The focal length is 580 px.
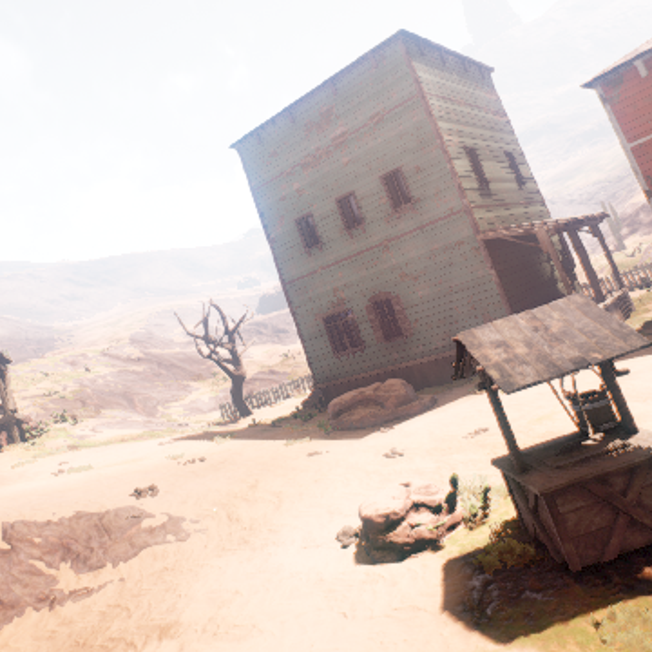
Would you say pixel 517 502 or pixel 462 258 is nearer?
pixel 517 502

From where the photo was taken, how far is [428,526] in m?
7.87

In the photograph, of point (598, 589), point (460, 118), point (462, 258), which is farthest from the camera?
point (460, 118)

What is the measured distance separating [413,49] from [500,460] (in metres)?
15.5

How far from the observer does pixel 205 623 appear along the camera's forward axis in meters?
7.63

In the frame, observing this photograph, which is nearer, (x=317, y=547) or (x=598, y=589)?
(x=598, y=589)

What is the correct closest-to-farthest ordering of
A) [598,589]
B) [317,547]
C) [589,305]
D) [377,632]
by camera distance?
[598,589] → [377,632] → [589,305] → [317,547]

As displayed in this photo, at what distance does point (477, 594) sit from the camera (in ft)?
21.0

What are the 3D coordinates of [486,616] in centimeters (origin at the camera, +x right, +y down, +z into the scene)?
(141, 256, 597)

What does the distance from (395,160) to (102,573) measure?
14.3 metres

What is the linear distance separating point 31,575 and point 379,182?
1468 centimetres

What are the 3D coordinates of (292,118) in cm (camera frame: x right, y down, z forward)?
(-128, -787, 2085)

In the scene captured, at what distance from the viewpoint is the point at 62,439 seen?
22.7m

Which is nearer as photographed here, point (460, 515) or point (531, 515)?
point (531, 515)

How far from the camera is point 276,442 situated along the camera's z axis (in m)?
16.7

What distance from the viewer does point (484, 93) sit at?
22983mm

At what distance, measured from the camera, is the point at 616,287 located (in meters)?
29.1

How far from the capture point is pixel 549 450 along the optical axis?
7.04m

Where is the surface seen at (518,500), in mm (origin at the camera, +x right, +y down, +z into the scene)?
(2127, 1881, 7221)

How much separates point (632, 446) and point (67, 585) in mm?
8617

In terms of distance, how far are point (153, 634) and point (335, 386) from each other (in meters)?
14.9

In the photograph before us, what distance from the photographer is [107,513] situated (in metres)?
11.4

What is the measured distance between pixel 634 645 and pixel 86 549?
877cm
